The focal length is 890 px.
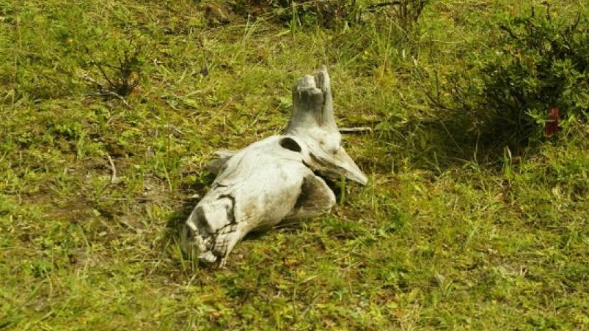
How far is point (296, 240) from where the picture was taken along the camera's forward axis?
472 centimetres

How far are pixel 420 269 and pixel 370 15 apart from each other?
279 cm

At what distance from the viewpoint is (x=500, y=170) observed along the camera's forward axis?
547 centimetres

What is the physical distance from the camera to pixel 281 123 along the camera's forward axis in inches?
229

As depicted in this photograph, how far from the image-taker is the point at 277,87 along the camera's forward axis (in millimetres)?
6200

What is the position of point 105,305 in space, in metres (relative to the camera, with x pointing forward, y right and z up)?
(4.07, -0.87, -0.64)

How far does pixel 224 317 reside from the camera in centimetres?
415

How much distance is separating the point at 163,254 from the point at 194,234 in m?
0.23

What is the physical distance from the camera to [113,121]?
18.2 ft

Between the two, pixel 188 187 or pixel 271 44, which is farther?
pixel 271 44

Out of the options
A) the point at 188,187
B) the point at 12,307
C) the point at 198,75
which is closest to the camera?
the point at 12,307

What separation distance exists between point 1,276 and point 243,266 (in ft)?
3.80

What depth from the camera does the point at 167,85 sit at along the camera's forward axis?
19.9 feet

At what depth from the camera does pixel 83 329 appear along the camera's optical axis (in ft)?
12.7

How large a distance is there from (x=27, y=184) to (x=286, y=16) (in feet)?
8.86

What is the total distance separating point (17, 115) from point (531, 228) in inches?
123

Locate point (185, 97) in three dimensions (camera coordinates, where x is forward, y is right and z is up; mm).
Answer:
(5943, -725, 453)

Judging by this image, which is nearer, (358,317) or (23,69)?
(358,317)

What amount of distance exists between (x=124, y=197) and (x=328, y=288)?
129 centimetres

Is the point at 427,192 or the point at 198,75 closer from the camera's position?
the point at 427,192

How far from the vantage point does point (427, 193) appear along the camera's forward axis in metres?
5.23

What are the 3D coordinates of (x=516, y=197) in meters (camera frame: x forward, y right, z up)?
(5.26, 1.30, -0.19)

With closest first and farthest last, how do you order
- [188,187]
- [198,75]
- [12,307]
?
[12,307]
[188,187]
[198,75]
